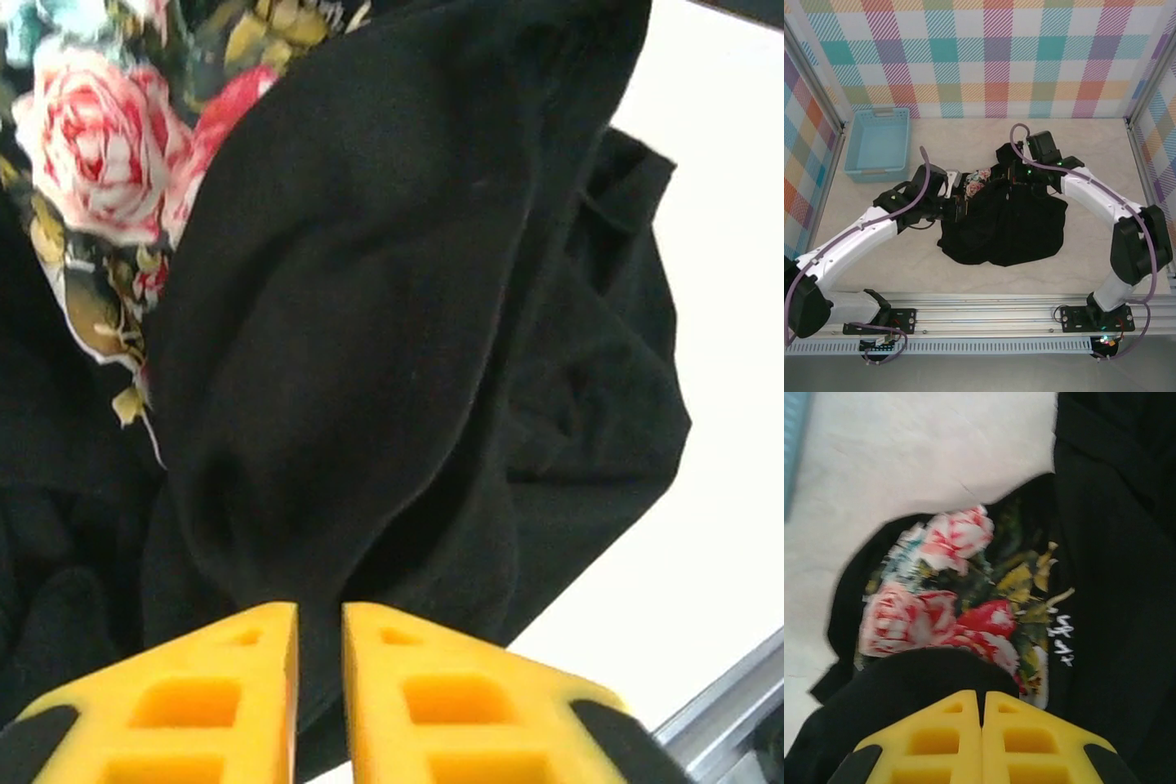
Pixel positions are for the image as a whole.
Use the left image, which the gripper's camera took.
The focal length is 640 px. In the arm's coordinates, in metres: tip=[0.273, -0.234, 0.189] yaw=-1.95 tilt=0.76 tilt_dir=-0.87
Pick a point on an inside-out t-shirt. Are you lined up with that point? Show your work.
Inside-out t-shirt: at (358, 295)
Where the gripper would land if it went straight down: (151, 574)
Error right in the picture ≈ 0.031 m
Error up in the picture ≈ 0.073 m
Picture right, in the arm's axes = (cos(yaw), sin(yaw)) = (cos(-1.95), sin(-1.95)) = (-0.370, -0.929)
Picture up, in the arm's axes = (-sin(yaw), cos(yaw)) = (0.929, -0.370)
Move = error right * picture right + error up * picture up = 0.031 * (-0.370, -0.929) + 0.073 * (0.929, -0.370) = (0.056, -0.056) m
New position = tip + move = (0.273, -0.234) + (0.056, -0.056) = (0.329, -0.290) m
Distance to move = sqrt(0.056^2 + (-0.056)^2) = 0.079 m
Lined up (within 0.02 m)? 0.079 >= 0.02, so no
